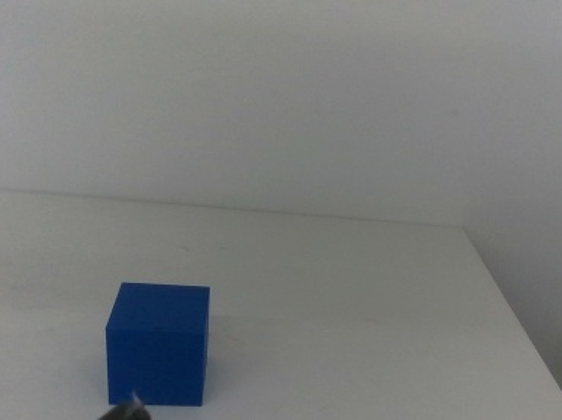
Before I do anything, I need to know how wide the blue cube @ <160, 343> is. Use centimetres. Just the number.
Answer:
5.3
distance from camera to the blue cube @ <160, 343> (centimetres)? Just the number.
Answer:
36.3
